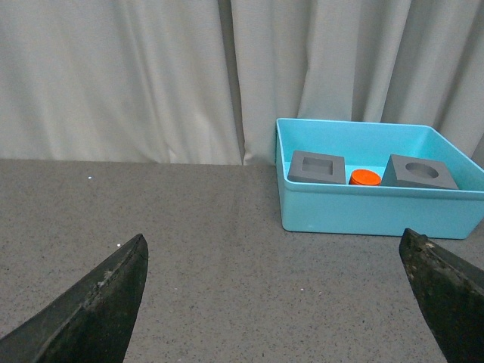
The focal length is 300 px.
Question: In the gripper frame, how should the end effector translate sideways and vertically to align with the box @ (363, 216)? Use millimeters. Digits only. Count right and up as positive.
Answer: [176, -203]

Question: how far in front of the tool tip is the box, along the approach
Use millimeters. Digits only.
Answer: 296

